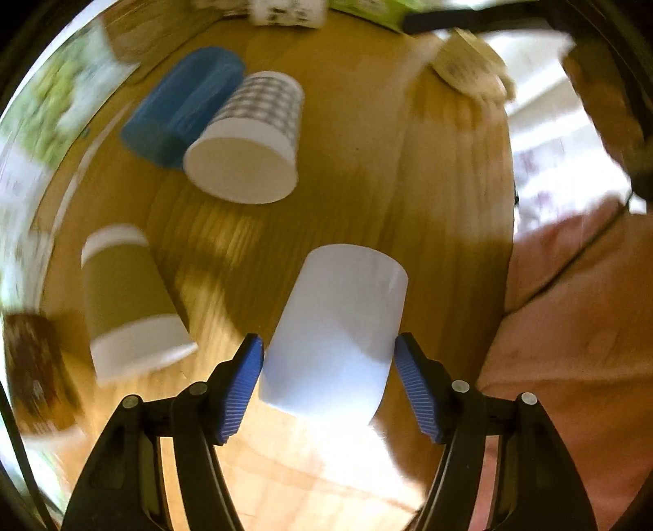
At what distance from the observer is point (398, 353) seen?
115 mm

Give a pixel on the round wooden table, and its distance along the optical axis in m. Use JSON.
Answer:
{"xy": [367, 135], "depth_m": 0.203}

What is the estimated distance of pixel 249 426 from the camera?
0.515 ft

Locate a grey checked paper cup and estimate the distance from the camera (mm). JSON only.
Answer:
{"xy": [249, 143], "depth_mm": 119}

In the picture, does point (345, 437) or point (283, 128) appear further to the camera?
point (345, 437)

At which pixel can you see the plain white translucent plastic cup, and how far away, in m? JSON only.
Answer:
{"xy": [337, 331], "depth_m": 0.109}

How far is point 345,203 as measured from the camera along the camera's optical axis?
19.1 centimetres

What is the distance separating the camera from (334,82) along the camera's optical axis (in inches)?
7.97

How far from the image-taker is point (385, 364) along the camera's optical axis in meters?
0.112

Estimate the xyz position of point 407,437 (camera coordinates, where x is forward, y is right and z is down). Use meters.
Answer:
(0.186, 0.074, 0.150)

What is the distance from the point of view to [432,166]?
217mm

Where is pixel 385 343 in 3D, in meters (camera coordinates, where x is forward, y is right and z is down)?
(0.113, 0.027, 0.033)

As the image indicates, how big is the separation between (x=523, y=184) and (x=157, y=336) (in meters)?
0.941

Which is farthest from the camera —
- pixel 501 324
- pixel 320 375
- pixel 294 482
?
pixel 501 324

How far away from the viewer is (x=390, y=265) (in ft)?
0.406

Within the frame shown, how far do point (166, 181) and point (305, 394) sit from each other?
18.1cm

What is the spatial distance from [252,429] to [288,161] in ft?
0.612

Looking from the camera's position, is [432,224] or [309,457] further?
[432,224]

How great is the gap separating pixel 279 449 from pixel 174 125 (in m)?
0.244

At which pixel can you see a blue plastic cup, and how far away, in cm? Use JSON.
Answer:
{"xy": [180, 106], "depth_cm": 11.2}

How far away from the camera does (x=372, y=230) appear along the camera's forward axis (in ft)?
0.635
